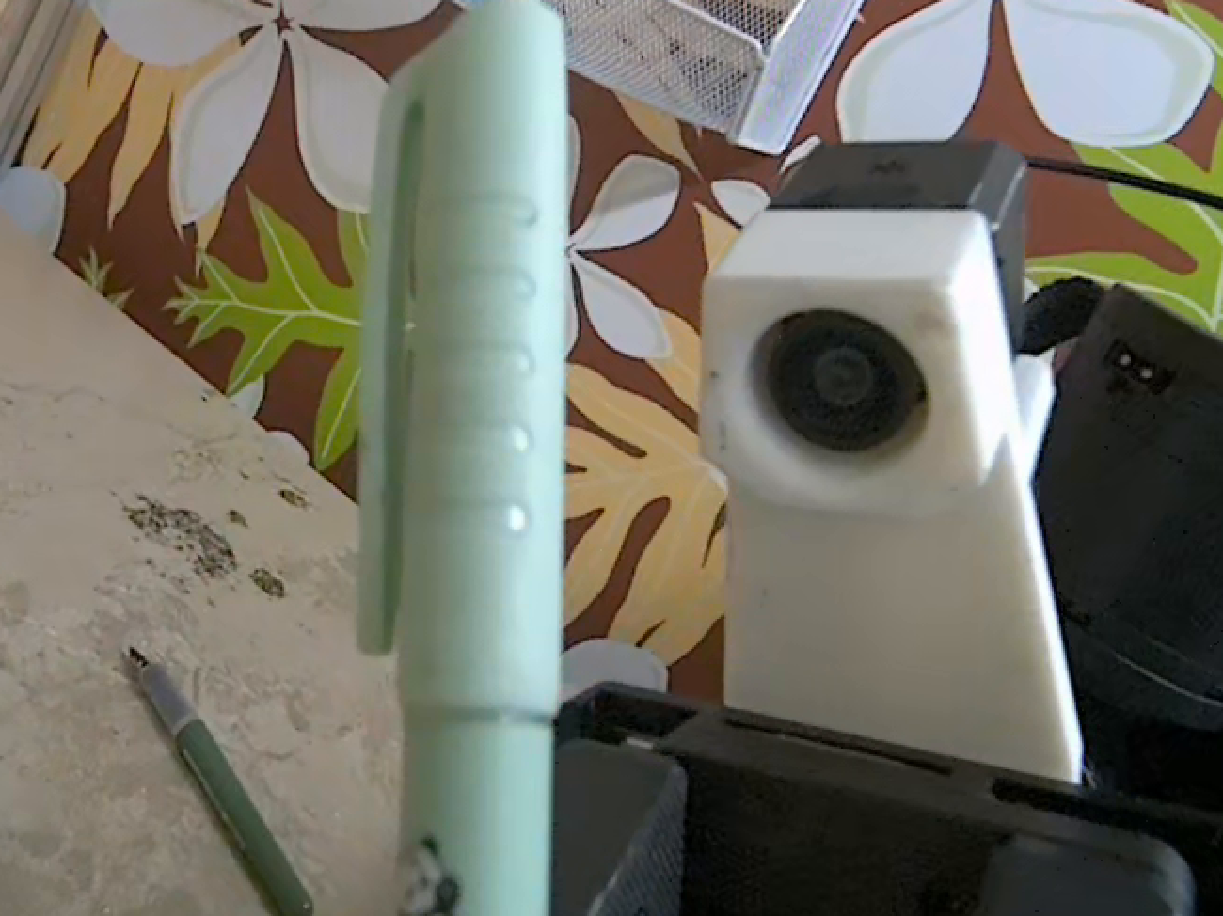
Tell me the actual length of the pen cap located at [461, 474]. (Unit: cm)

5.5

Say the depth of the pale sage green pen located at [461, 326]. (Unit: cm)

10.2

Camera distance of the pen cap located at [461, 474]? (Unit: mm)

100

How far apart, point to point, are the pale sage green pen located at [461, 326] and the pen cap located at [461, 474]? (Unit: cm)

1.1

